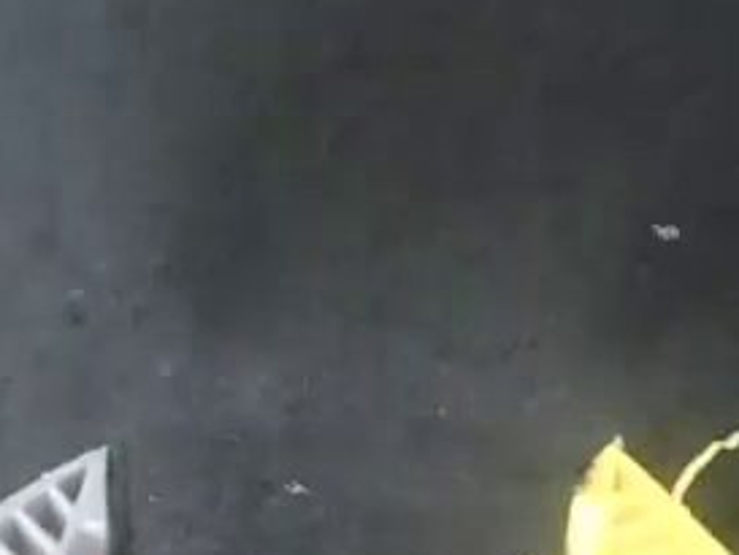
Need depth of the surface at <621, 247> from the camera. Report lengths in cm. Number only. 14.1
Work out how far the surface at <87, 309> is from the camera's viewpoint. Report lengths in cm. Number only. 13.7
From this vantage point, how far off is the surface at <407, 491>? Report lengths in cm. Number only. 14.9
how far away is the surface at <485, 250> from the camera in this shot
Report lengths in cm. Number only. 14.0
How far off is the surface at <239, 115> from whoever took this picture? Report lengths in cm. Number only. 13.1
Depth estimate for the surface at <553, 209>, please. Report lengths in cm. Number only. 13.9
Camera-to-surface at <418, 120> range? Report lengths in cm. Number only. 13.4
